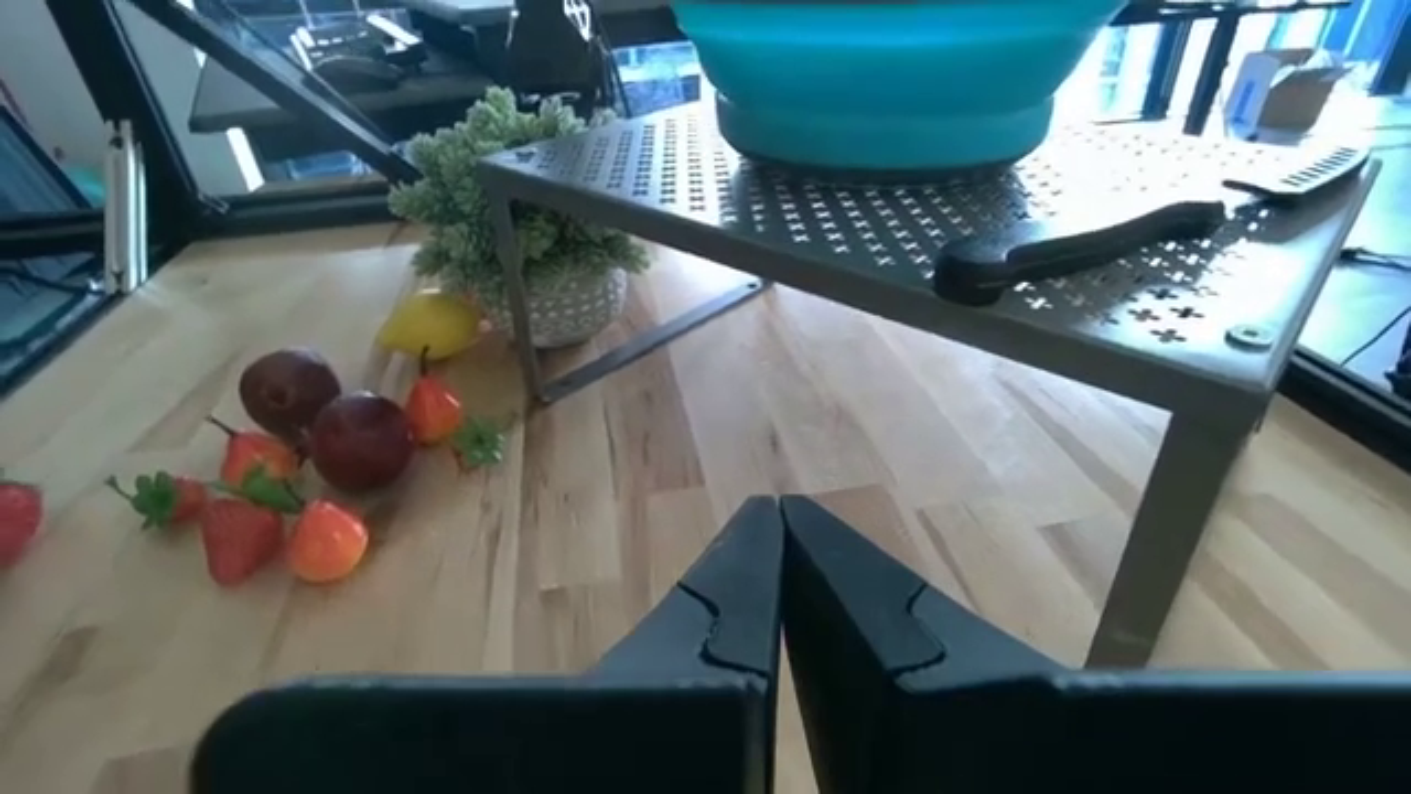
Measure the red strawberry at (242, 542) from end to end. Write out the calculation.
Physical span: about 3.3 cm
Endpoints: (242, 501), (242, 581)
Span in pixels = 581 - 501 = 80 px
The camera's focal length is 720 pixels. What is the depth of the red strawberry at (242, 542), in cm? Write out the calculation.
Depth = focal length * physical span / span in pixels = 720 * 3.3 / 80 = 29.7 cm
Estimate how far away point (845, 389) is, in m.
0.407
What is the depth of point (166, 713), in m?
0.246
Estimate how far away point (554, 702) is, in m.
0.034
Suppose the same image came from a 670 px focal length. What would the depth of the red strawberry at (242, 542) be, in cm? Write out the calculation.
Depth = focal length * physical span / span in pixels = 670 * 3.3 / 80 = 27.6 cm
